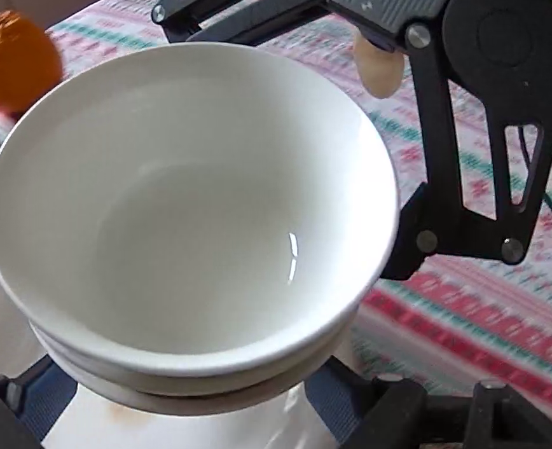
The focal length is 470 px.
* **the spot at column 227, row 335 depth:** 13.2 centimetres
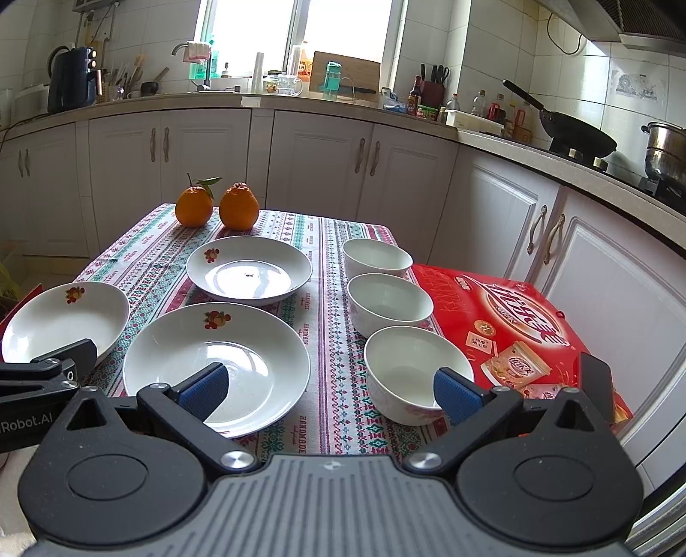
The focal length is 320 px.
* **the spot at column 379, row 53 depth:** 137.9 centimetres
